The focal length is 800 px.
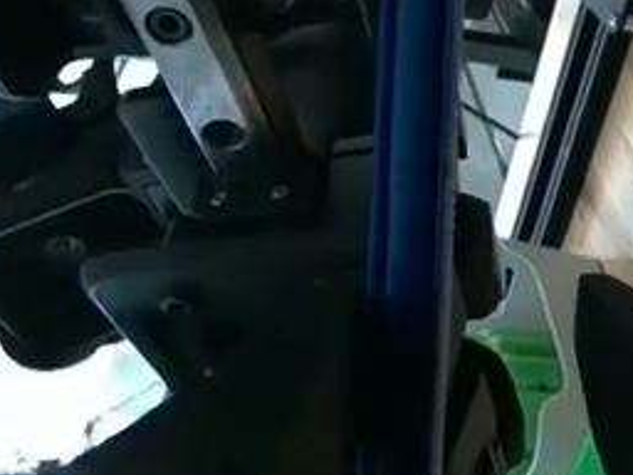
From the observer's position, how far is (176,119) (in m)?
0.129

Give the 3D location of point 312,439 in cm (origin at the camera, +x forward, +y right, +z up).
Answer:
(6.4, 0.0, -1.5)

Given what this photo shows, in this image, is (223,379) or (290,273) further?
(290,273)

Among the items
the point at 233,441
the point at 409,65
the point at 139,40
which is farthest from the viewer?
the point at 139,40

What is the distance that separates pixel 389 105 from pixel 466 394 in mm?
83

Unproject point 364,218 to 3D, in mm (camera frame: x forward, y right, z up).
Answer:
(121, 8, 3)

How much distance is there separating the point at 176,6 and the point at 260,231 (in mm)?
38

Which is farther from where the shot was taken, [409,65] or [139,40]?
[139,40]

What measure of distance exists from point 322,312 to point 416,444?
1.8 centimetres

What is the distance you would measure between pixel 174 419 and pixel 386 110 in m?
0.043

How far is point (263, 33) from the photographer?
11.8 centimetres

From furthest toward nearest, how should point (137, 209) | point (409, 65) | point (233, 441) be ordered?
1. point (137, 209)
2. point (409, 65)
3. point (233, 441)

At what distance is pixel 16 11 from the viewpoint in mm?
118

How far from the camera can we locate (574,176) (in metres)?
0.646

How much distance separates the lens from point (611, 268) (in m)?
0.579

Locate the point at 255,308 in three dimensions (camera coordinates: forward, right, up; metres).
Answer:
(0.131, -0.009, -0.011)

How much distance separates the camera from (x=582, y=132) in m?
0.622

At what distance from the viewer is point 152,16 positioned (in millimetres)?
107

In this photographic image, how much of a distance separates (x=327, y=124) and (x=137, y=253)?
36 mm

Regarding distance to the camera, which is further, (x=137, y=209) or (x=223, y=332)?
(x=137, y=209)

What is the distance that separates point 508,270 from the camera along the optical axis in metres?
0.628

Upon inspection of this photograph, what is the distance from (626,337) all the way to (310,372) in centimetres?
3.4

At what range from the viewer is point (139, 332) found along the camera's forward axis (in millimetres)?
137
